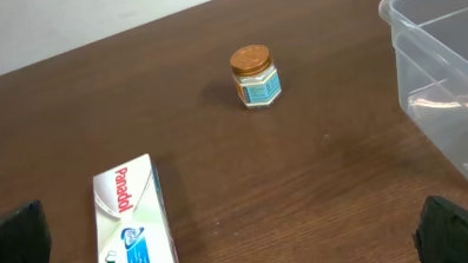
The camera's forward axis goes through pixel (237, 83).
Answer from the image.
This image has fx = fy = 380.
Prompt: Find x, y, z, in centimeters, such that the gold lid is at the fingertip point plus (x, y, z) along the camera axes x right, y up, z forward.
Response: (1.4, 5.7, 27.3)

